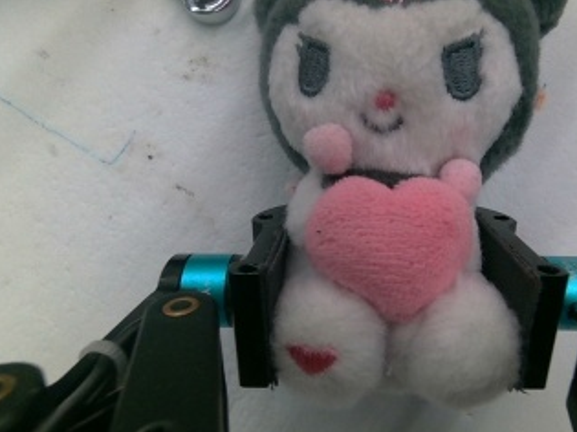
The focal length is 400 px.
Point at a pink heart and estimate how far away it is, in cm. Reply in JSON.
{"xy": [387, 235], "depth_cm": 5.9}
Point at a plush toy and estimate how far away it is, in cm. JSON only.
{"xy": [398, 83], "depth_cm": 7.3}
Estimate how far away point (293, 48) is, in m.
0.08
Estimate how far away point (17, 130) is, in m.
0.13
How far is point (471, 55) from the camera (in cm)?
7.3
